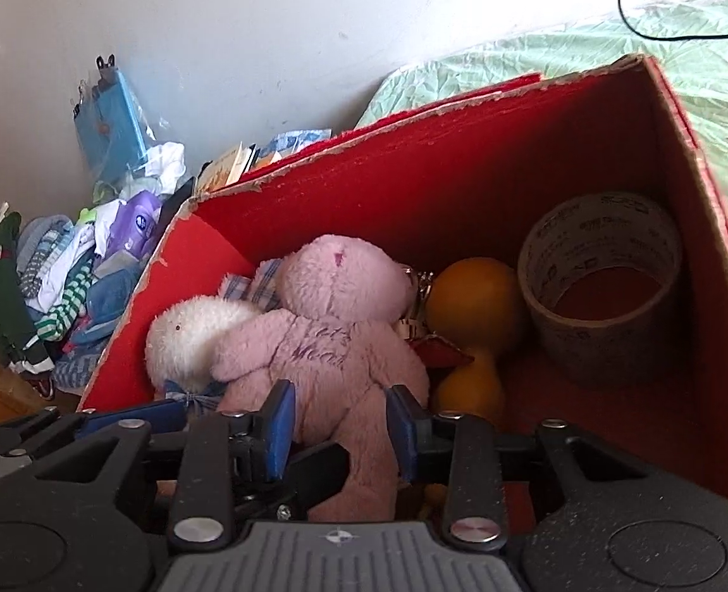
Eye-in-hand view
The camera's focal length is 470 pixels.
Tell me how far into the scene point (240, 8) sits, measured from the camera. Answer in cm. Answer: Close to 55.7 cm.
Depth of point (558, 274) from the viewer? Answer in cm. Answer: It's about 24.7 cm away.
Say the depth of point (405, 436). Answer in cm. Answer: 10.6 cm from the camera.
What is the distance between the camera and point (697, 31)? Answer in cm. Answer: It's roughly 31.8 cm from the lens.
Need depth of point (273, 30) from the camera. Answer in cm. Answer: The depth is 57.9 cm.
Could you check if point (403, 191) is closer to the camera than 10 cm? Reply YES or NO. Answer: NO
